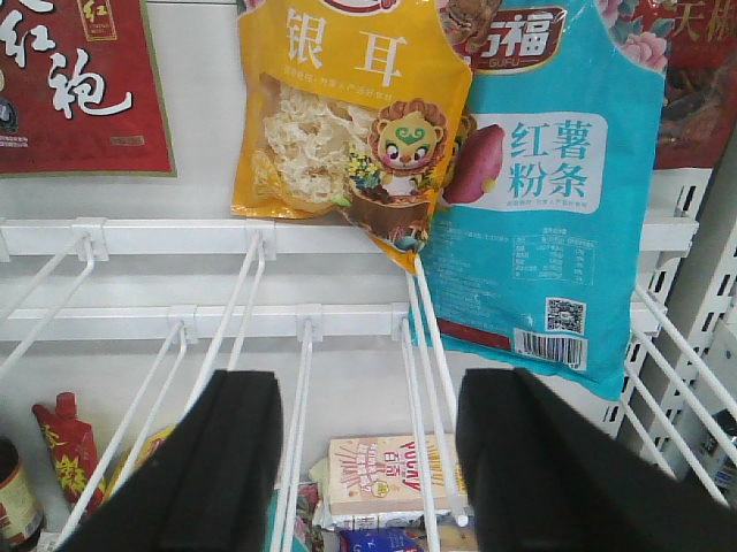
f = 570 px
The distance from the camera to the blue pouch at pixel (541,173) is 40 cm.
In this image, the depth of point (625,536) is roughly 7 cm.
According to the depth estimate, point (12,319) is 54 cm from the camera.
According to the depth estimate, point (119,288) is 55 cm from the camera.
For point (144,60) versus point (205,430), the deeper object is point (144,60).
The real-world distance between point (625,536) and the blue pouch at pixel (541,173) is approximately 36 cm.
